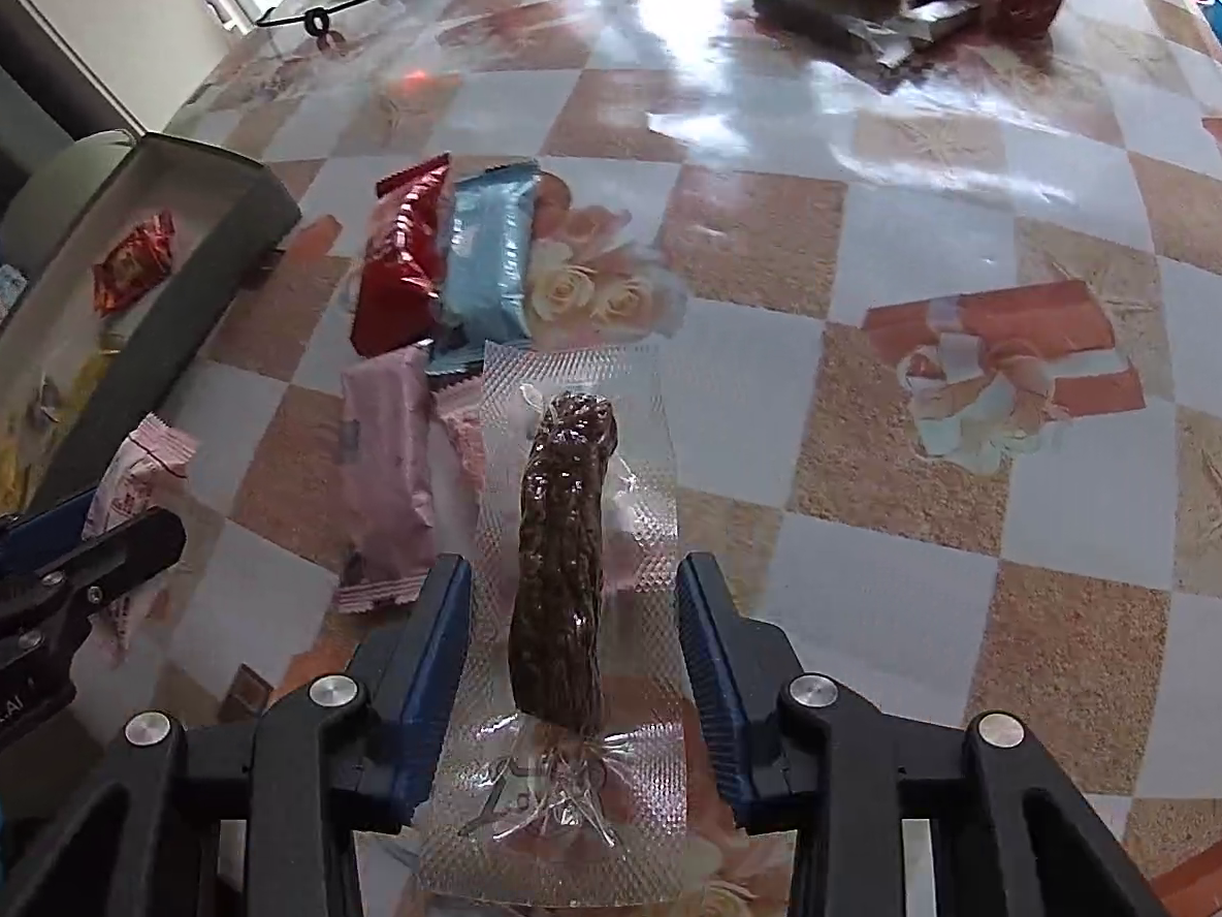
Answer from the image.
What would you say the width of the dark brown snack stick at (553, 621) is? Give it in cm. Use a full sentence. The real-world width of the dark brown snack stick at (553, 621) is close to 1.5 centimeters.
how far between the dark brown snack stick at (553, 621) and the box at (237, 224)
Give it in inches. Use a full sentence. Taking depth into account, the dark brown snack stick at (553, 621) and the box at (237, 224) are 9.9 inches apart.
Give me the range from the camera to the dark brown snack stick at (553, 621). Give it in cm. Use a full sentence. In camera coordinates, the dark brown snack stick at (553, 621) has a depth of 11.2 centimeters.
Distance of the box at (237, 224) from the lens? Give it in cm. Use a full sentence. Seen from the camera, the box at (237, 224) lies at a depth of 26.5 centimeters.
